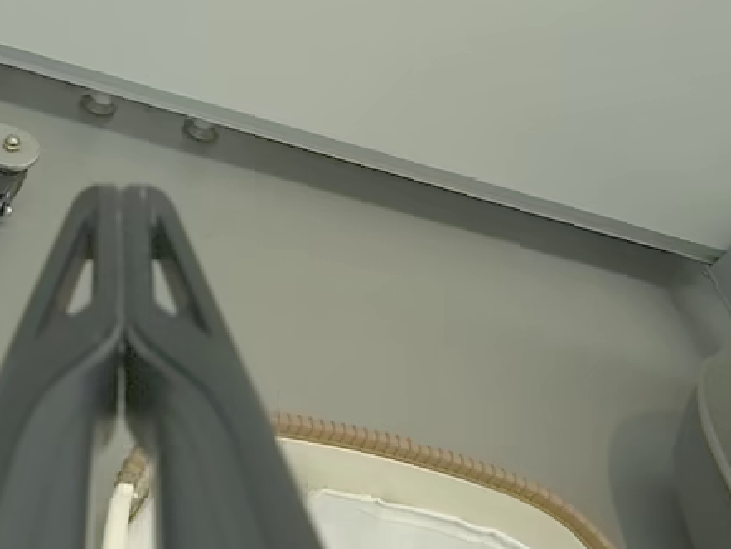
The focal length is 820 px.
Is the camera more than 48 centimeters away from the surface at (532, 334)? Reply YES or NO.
YES
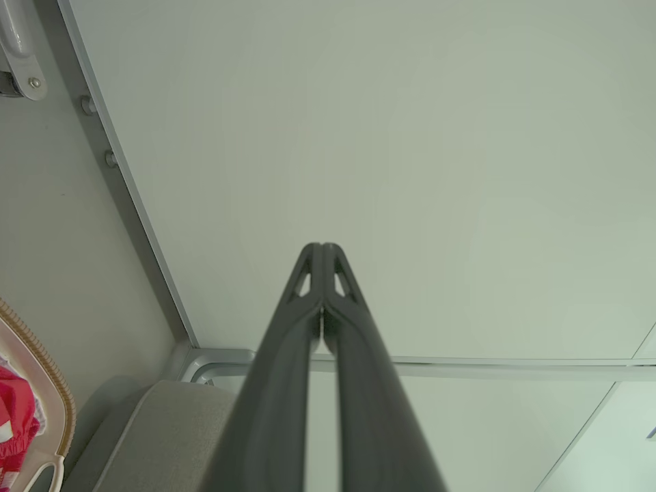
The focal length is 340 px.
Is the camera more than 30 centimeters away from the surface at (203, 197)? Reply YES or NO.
YES
